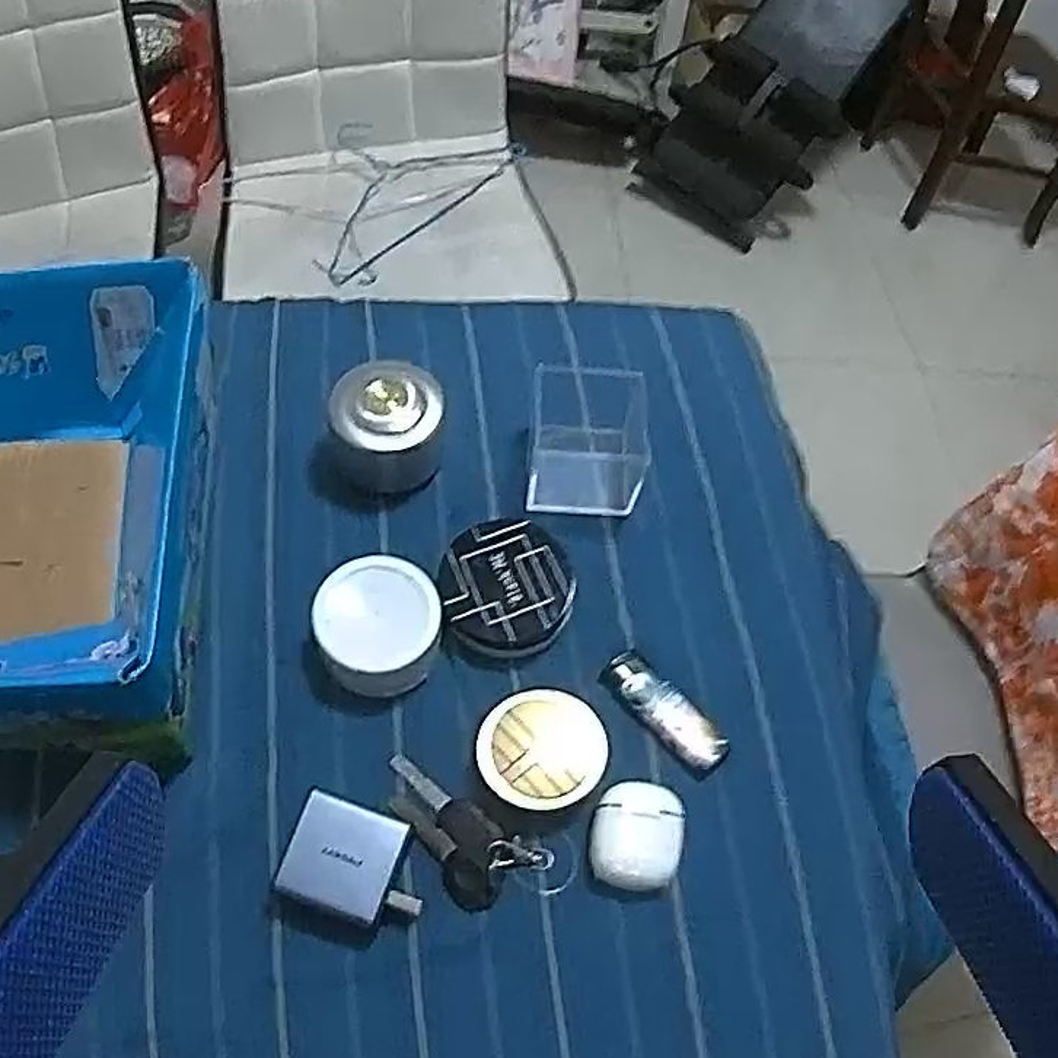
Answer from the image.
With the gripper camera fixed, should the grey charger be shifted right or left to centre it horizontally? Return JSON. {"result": "right"}
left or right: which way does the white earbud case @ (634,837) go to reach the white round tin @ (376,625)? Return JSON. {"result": "left"}
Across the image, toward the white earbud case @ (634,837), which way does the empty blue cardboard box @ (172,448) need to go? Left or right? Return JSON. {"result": "right"}
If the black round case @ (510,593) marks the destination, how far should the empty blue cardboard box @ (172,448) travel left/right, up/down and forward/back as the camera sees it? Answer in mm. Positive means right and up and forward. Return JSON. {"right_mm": 161, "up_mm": -75, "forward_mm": 75}
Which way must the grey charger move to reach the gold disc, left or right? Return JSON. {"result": "right"}
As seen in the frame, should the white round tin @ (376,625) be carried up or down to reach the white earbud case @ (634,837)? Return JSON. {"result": "down"}
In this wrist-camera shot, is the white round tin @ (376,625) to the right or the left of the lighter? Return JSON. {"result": "left"}
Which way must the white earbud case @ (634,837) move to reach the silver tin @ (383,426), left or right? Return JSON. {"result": "left"}
